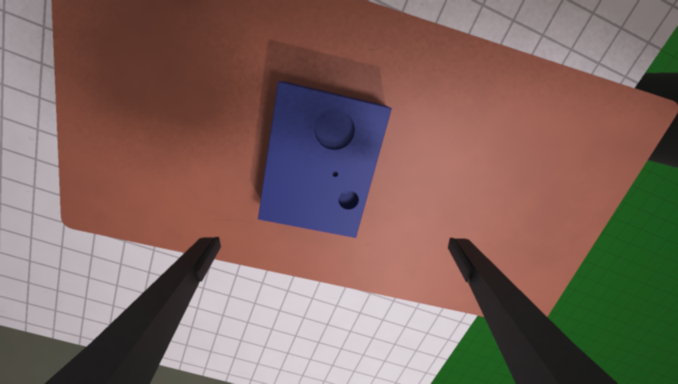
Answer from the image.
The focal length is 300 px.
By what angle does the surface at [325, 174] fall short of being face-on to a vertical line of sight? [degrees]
0
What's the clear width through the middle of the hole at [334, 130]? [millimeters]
27
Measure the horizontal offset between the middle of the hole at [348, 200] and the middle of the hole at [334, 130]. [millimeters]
52
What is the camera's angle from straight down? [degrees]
21
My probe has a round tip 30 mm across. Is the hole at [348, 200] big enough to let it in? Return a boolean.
false
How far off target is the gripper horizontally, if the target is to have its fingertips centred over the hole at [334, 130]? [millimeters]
37
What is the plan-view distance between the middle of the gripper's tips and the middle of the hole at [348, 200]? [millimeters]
18
